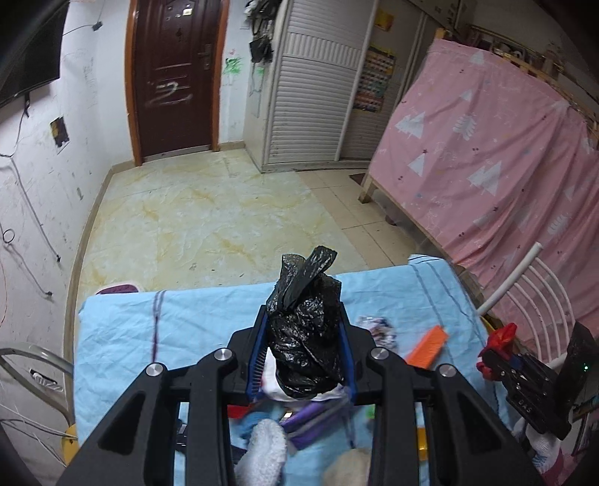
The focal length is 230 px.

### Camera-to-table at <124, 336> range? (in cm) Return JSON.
{"estimate_cm": 19.0}

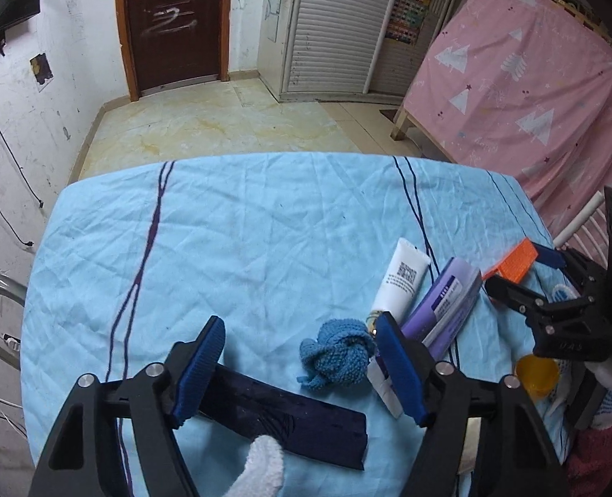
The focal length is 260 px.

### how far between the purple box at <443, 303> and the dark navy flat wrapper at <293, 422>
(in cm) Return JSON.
{"estimate_cm": 10.3}

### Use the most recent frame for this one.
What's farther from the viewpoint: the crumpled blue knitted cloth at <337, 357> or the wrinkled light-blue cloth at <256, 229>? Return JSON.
{"estimate": "wrinkled light-blue cloth"}

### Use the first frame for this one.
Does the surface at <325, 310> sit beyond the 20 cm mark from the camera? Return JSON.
{"estimate": false}

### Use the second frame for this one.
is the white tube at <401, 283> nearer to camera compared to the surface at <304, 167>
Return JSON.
{"estimate": true}

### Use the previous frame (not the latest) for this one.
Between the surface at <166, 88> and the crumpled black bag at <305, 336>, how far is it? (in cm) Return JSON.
{"estimate_cm": 233.6}

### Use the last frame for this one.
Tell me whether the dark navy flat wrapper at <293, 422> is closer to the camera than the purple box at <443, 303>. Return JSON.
{"estimate": true}

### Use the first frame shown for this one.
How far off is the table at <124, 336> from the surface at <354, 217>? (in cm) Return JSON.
{"estimate_cm": 164.6}

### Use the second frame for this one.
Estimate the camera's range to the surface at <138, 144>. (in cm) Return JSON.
{"estimate_cm": 126.7}

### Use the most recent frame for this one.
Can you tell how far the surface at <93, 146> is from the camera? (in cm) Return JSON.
{"estimate_cm": 122.2}

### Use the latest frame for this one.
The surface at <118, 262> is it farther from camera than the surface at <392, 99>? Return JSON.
{"estimate": false}

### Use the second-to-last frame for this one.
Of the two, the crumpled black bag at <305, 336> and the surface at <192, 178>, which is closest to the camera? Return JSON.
{"estimate": "crumpled black bag at <305, 336>"}

